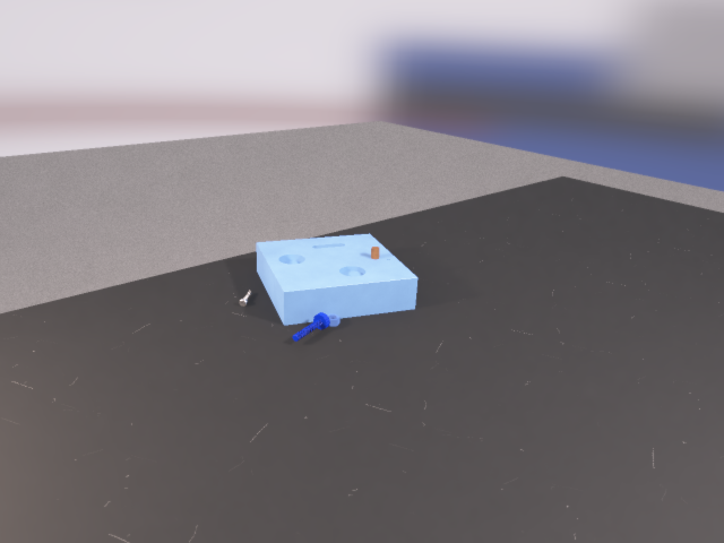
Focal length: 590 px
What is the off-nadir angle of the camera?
67 deg
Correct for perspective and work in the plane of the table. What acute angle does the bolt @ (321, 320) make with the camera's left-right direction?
59 deg
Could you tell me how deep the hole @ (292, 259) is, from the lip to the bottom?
1 cm
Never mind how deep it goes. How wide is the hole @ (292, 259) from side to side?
3 cm
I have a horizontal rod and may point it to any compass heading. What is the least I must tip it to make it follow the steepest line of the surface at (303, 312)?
90 deg
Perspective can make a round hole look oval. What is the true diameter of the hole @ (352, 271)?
3 cm
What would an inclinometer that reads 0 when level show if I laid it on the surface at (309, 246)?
1 deg
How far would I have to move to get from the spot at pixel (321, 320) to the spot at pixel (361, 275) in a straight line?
10 cm
